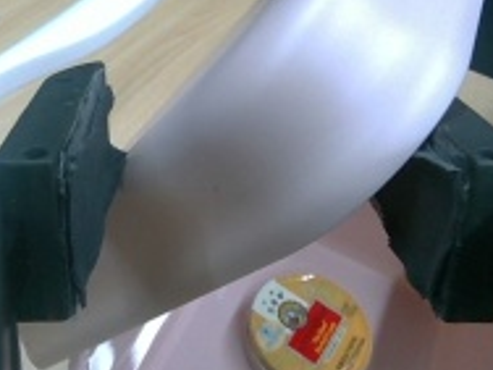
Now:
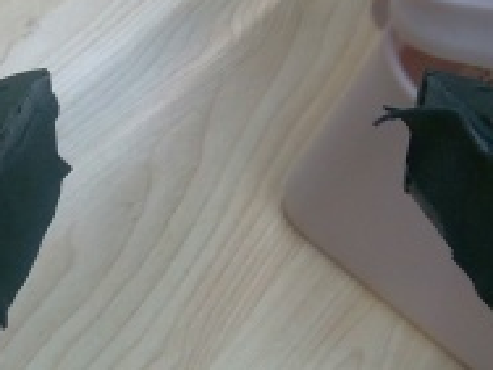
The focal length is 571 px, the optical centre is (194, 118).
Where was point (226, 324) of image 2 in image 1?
out of view
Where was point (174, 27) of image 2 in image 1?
out of view
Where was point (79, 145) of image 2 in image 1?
out of view
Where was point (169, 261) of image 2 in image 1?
out of view
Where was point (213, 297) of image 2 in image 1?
out of view
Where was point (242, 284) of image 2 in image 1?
out of view
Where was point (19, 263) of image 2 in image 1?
on the gripper
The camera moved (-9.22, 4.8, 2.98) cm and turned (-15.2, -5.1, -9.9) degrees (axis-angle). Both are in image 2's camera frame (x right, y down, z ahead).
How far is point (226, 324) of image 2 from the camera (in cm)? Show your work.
In image 1: out of view, so can't triangulate
Estimated depth ≈ 24.9 cm
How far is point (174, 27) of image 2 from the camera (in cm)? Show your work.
In image 1: out of view, so can't triangulate
Estimated depth ≈ 32.5 cm
